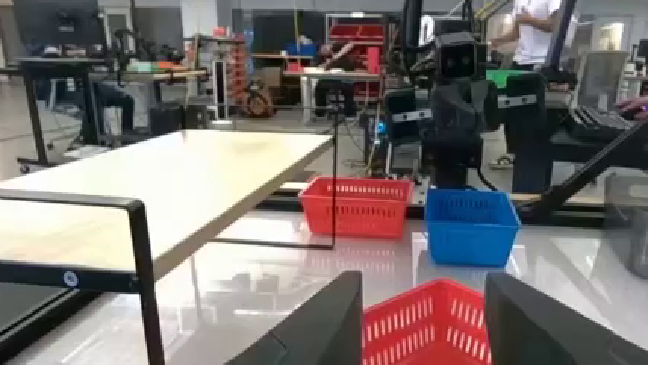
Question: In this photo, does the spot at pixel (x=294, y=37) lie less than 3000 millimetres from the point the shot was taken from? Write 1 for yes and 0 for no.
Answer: 0

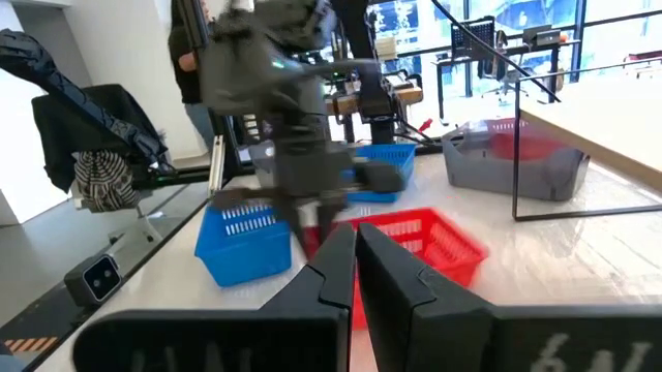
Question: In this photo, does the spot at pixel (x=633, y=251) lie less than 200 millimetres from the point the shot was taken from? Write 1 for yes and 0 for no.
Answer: 0

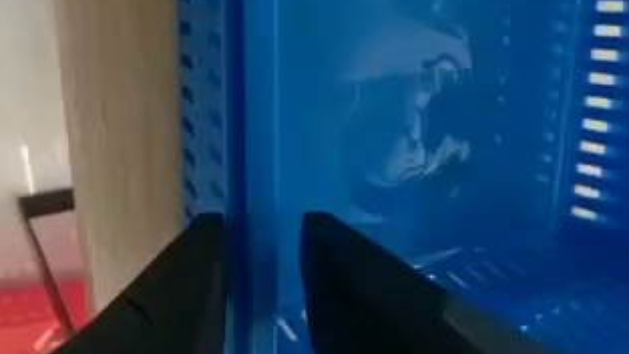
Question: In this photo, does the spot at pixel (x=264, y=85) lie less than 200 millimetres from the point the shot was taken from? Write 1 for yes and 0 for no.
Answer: 1

